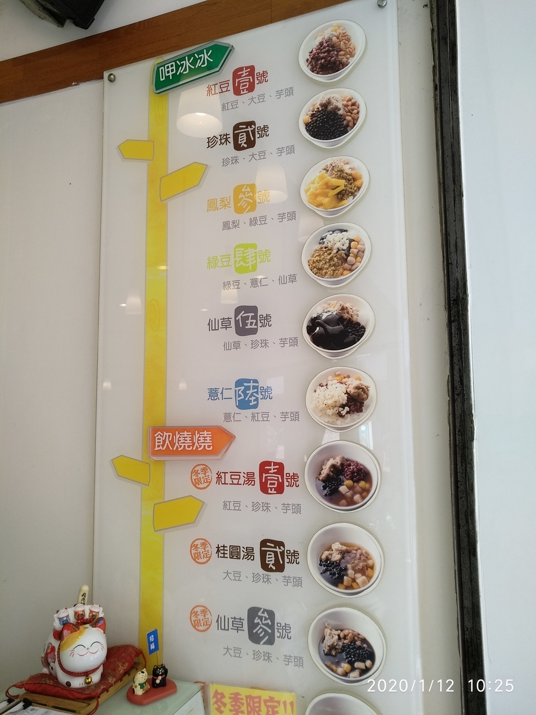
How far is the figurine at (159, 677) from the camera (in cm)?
87.0
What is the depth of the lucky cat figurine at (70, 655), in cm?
86.3
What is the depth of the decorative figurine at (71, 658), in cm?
86.3
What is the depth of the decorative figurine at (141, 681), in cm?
85.2
